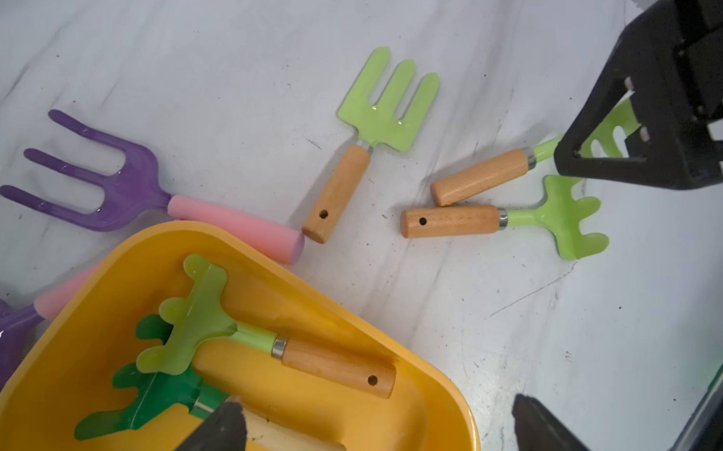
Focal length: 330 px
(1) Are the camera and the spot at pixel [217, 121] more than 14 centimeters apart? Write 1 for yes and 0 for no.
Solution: 1
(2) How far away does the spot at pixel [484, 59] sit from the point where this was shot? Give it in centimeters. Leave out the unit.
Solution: 31.2
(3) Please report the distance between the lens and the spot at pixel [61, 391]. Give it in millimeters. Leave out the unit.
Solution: 195
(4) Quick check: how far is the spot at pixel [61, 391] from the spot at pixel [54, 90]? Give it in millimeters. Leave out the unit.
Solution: 216
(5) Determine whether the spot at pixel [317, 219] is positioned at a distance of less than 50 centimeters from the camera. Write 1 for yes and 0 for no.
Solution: 1
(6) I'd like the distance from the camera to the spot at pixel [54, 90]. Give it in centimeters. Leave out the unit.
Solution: 26.7
